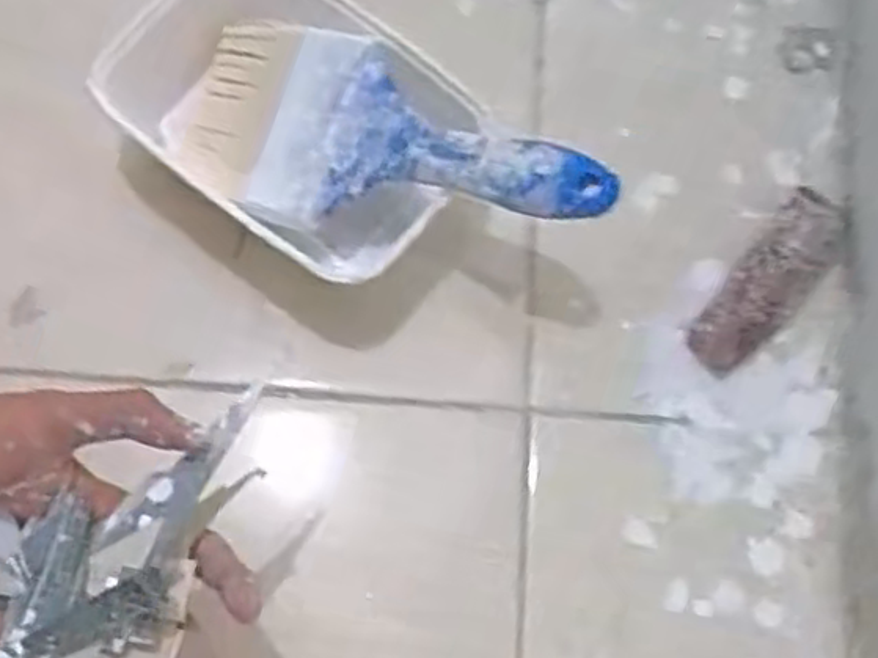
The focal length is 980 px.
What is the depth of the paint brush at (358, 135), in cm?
46.6
